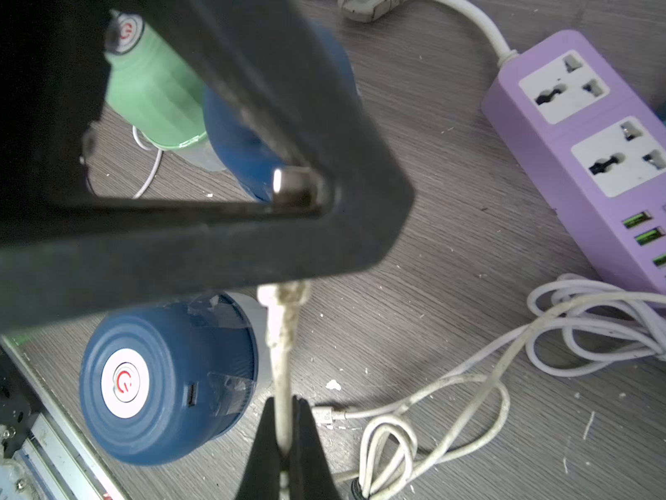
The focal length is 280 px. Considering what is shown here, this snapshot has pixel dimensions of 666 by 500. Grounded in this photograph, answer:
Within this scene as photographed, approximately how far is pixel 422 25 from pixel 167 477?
42.0cm

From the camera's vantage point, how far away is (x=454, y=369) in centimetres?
20.3

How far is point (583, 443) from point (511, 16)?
0.27m

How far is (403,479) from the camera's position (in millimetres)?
191

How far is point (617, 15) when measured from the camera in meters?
0.22

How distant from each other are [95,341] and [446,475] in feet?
0.74

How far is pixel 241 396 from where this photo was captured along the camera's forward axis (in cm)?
15.0

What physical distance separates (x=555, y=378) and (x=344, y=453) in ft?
0.47

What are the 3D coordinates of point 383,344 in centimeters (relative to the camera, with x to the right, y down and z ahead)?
(3.5, 6.5, 21.3)

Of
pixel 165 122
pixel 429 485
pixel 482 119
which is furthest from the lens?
pixel 482 119

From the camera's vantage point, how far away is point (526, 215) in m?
0.21

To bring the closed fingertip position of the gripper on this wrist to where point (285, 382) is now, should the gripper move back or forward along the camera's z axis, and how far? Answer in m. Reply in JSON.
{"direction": "back", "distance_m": 0.024}

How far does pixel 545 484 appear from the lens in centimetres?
18.7

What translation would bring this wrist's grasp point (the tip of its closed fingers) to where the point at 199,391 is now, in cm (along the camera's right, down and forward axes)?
(-4.9, 1.0, 2.7)

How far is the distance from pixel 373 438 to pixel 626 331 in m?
0.15

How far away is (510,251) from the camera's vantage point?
20.9cm

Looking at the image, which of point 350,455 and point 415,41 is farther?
point 415,41

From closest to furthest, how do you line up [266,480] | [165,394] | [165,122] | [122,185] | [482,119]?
[266,480], [165,394], [165,122], [482,119], [122,185]

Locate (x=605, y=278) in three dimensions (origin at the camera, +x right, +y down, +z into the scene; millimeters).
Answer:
(162, 16, 196)

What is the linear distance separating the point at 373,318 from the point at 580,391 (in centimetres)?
12.5

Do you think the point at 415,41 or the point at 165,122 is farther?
the point at 415,41

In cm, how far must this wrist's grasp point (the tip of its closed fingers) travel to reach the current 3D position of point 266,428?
2.1

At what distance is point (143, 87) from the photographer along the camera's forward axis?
6.15 inches

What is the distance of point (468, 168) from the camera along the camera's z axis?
0.725 feet

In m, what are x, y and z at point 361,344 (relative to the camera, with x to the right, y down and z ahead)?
(0.020, 0.067, 0.216)

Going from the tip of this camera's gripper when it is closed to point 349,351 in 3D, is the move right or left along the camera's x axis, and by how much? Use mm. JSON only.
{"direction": "right", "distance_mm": 24}

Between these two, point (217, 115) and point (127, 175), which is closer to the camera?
point (217, 115)
